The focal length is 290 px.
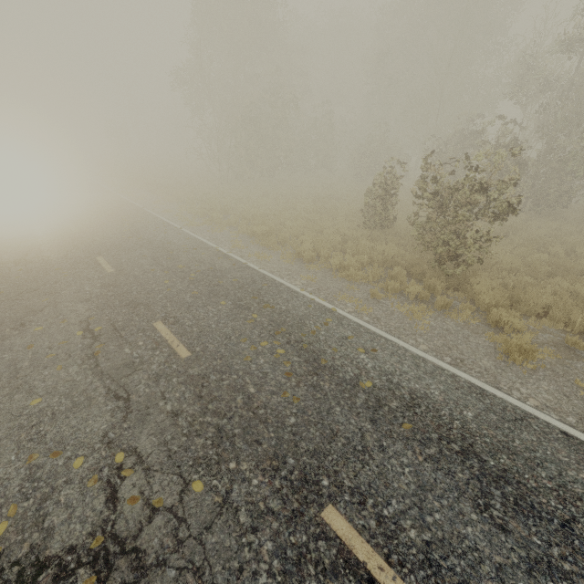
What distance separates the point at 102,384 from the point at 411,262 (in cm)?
922

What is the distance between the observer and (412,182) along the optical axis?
80.4 feet

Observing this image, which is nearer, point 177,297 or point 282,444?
point 282,444

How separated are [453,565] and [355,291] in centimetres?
625

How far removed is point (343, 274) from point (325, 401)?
5.20m

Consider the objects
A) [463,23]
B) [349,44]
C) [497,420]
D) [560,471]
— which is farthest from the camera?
[349,44]

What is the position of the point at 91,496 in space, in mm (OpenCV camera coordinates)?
(-2383, 2438, 3475)

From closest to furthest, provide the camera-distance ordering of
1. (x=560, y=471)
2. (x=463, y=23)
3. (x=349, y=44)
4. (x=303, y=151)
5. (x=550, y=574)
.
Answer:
(x=550, y=574)
(x=560, y=471)
(x=463, y=23)
(x=303, y=151)
(x=349, y=44)

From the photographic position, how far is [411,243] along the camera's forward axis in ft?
37.0

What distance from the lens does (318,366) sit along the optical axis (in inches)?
215

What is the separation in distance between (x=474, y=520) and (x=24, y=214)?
63.7 ft

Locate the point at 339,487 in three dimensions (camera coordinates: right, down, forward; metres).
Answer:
(0.59, 2.40, 3.58)

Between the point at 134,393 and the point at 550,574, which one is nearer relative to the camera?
the point at 550,574

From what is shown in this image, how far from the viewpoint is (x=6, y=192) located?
18.6 metres

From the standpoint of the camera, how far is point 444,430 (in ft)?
14.3

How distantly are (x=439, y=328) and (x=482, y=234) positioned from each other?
355 centimetres

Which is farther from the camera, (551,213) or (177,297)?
(551,213)

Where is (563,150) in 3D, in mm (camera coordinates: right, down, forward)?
(14229, -7437, 15305)

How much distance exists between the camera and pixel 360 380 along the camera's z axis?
203 inches

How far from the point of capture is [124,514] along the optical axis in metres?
3.32

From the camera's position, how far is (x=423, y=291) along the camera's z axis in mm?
8141
